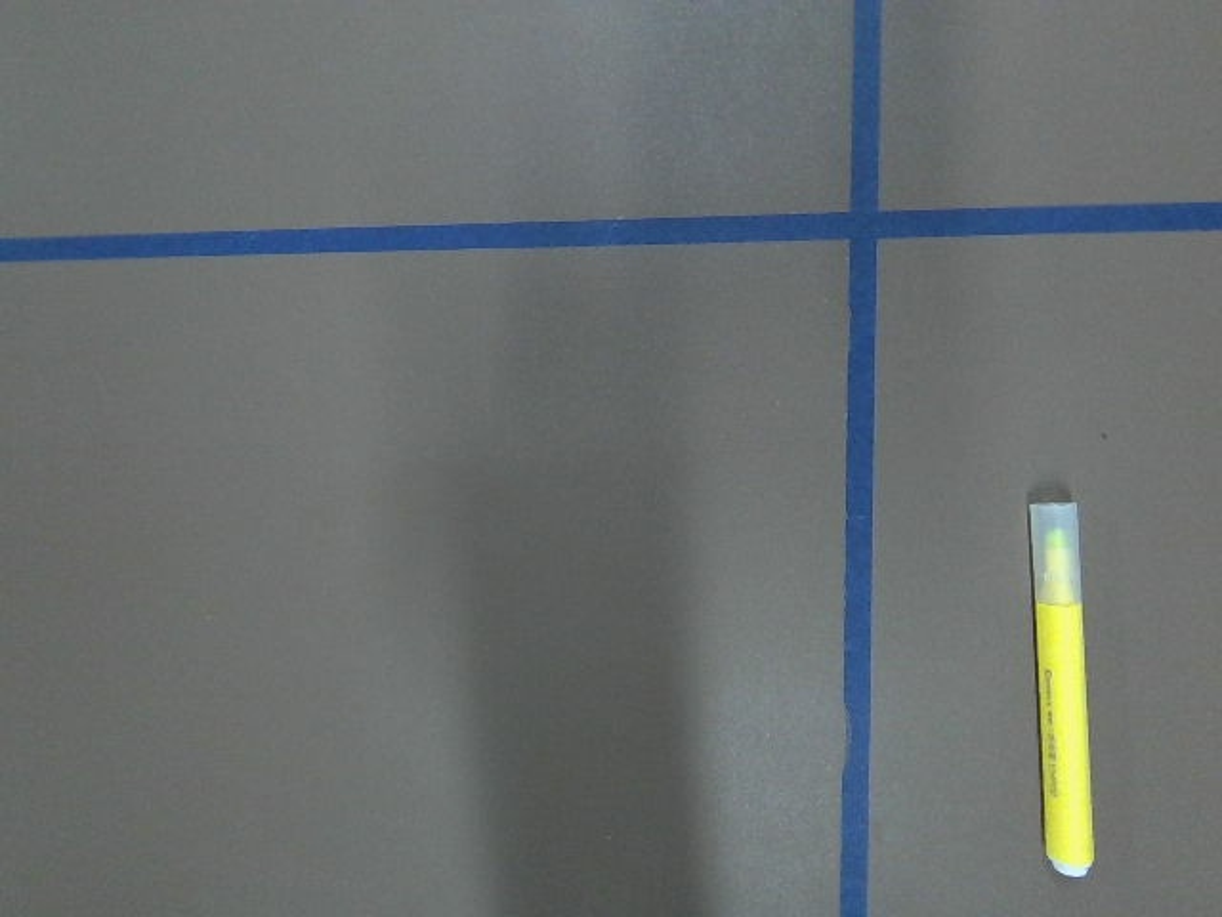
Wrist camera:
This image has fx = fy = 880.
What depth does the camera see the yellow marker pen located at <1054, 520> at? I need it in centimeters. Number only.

32

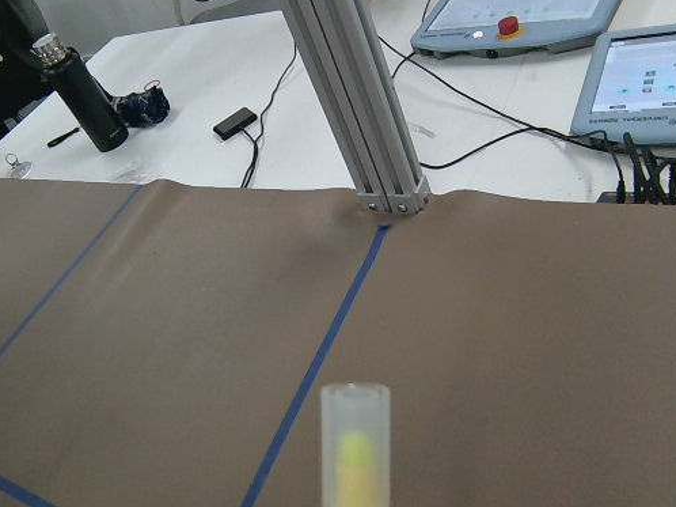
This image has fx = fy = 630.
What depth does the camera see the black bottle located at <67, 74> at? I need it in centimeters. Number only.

113

